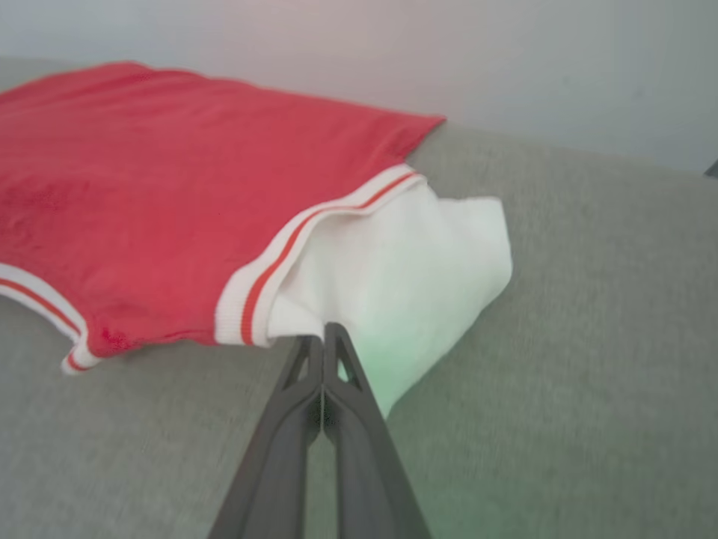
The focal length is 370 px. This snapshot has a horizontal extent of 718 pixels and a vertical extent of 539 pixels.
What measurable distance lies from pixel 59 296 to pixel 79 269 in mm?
15

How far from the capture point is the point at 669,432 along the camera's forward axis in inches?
6.45

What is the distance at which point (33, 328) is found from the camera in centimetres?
16.6

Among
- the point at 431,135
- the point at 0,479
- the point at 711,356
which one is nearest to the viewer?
the point at 0,479

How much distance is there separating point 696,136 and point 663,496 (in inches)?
13.77

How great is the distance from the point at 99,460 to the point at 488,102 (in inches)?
16.15

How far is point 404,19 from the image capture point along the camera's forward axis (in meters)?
0.328

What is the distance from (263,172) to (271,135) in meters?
0.036

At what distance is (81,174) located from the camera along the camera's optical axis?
0.194 meters

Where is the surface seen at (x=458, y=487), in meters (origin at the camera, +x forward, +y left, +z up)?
(0.147, -0.039, -0.085)

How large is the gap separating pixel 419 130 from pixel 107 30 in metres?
0.415

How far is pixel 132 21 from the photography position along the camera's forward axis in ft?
1.265

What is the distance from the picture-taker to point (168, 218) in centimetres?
18.9

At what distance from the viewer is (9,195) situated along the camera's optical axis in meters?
0.181

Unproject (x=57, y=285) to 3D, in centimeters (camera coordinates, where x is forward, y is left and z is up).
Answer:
(16.5, 14.7, -0.8)

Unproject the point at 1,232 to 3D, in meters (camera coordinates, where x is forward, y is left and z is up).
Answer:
(0.176, 0.191, 0.020)

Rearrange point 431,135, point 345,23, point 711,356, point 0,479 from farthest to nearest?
point 345,23
point 431,135
point 711,356
point 0,479

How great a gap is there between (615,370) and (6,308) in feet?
0.972

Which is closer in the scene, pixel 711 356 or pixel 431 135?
pixel 711 356

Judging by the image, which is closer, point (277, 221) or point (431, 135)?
point (277, 221)

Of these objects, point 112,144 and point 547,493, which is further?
point 112,144

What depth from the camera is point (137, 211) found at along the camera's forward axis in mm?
188

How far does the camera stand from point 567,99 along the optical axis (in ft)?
1.165
